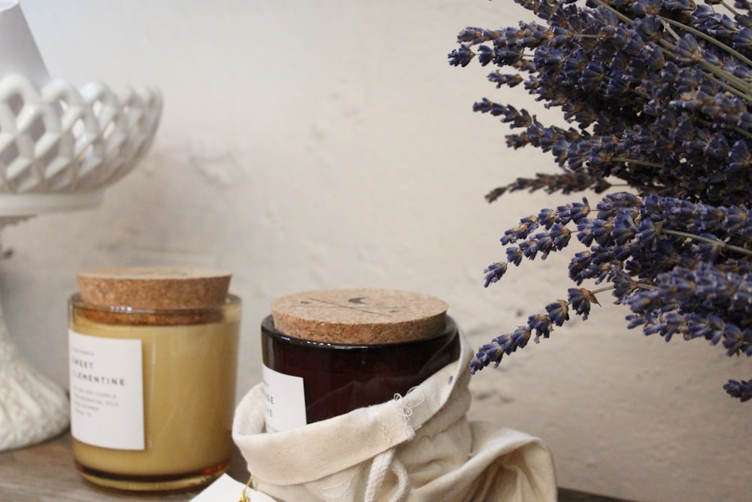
Operator: width of the soy wax candle located at <153, 375>? [cm] Number only.
Robot: 8
Operator: wondering how long the cork lid located at <359, 316> is
[cm] Number only.
Robot: 7
Operator: Looking at this picture, how long is the jar rim located at <146, 311>? [cm] Number only.
Robot: 8
Operator: Determine the distance from the jar rim located at <146, 311> to the cork lid located at <359, 316>. [cm] Number only.
Robot: 11
Operator: From end to end, how long is the white paper card located at <106, 391>? [cm] Number only.
Robot: 5
